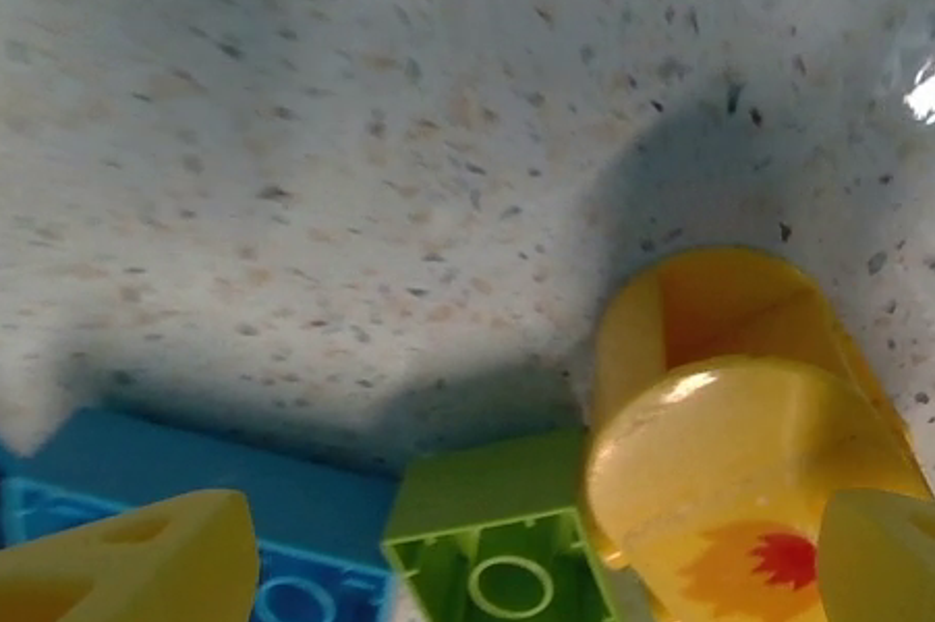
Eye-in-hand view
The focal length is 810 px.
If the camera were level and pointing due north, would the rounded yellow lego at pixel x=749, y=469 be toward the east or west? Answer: East.
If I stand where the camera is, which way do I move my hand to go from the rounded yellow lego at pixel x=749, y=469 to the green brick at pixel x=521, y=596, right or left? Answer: Left.
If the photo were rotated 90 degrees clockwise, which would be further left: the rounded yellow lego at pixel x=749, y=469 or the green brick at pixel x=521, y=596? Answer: The green brick.
